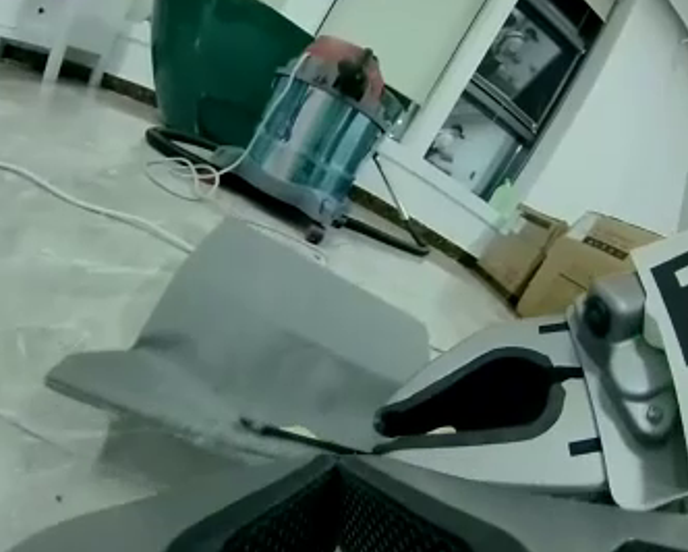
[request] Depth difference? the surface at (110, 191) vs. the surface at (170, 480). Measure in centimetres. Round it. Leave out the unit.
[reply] 28
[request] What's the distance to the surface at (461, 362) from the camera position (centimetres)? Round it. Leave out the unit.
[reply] 16
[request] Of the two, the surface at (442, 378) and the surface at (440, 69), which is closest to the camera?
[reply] surface at (442, 378)
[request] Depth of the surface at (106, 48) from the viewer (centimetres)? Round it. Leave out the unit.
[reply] 133
